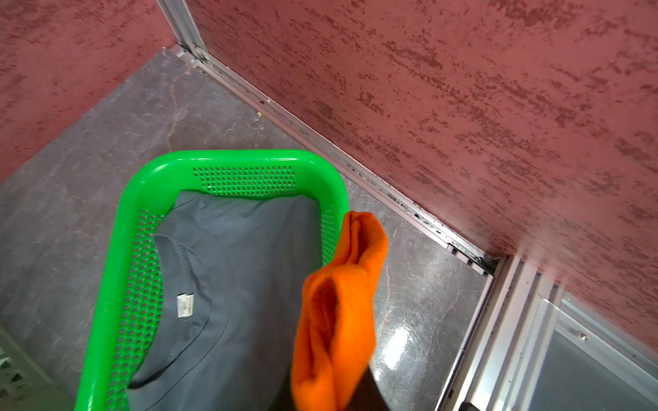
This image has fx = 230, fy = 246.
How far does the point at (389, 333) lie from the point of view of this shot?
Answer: 33.9 centimetres
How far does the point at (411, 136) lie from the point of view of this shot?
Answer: 32.2 centimetres
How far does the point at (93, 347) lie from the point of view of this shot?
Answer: 22.4 centimetres
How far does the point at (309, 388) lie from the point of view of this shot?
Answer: 6.4 centimetres
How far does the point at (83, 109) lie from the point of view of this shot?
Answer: 40.8 centimetres
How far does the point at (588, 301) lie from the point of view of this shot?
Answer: 35.9 centimetres
